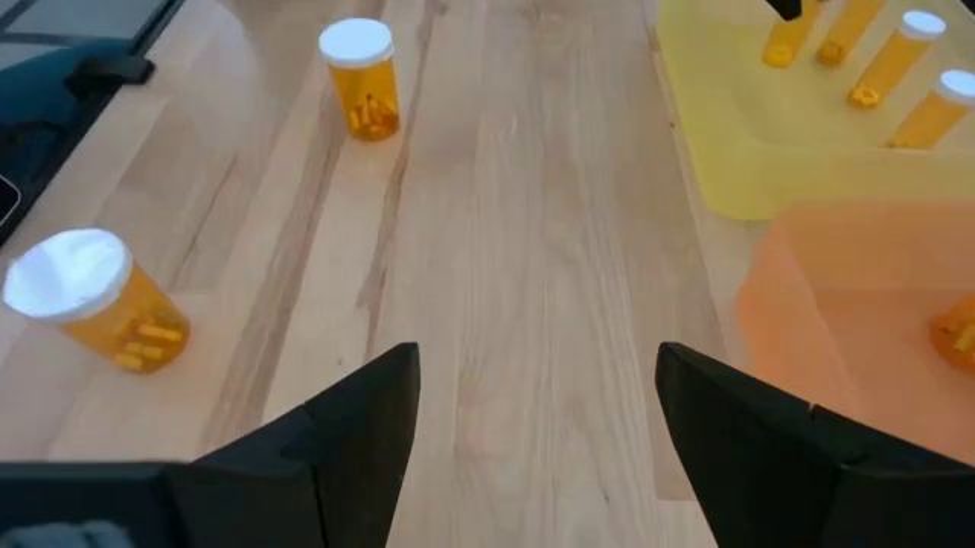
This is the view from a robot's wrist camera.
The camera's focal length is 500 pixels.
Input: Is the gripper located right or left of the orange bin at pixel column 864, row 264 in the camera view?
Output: left
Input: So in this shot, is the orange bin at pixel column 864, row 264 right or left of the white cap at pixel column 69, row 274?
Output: right
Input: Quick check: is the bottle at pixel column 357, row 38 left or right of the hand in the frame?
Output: left
